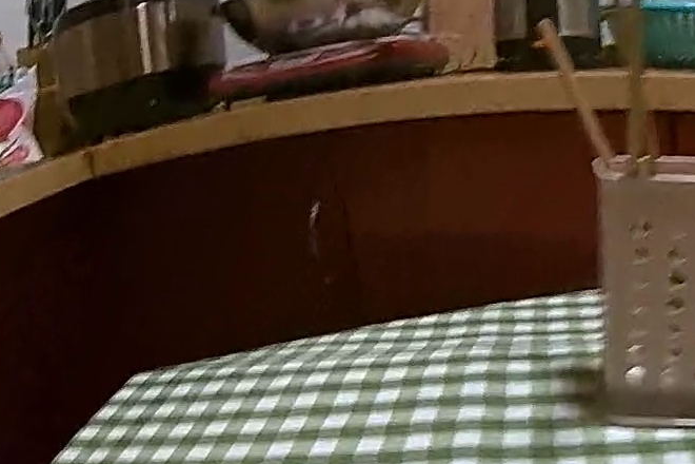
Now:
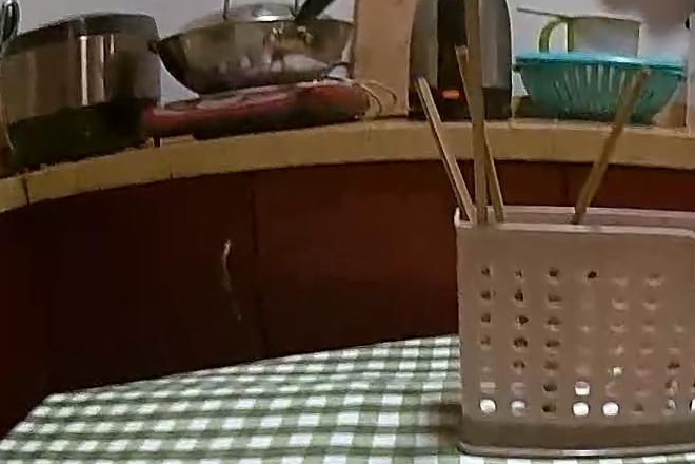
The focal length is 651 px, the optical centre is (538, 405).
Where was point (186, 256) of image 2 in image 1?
[270, 222]
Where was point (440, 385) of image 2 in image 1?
[566, 349]
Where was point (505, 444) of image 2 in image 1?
[653, 414]
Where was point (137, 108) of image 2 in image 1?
[203, 74]
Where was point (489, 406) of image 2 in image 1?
[638, 373]
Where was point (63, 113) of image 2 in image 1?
[125, 84]
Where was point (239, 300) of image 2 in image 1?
[329, 264]
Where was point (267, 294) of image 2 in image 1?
[360, 257]
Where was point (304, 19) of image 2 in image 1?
out of view
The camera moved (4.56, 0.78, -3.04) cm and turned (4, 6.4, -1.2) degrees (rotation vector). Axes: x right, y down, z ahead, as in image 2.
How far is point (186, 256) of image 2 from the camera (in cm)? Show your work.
Same point in image 1: (270, 222)
Lens distortion: too large to triangulate
Depth ≈ 70.8 cm
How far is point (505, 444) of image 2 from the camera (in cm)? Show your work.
Same point in image 1: (653, 414)
Lens distortion: small
With the camera's turn undone = (653, 414) rotated by (-4, -6.4, 1.2) degrees = (579, 461)
Disparity in x = 579 - 505 = 74 px
Pixels from centre = 579 - 538 = 41 px
Depth = (focal length · move right - pixels from centre · move ahead) / disparity = (651 · 4.56 - 41 · (-3.04)) / 74 = (2968.56 - (-124.64)) / 74 = 3093.2 / 74 = 41.8 cm
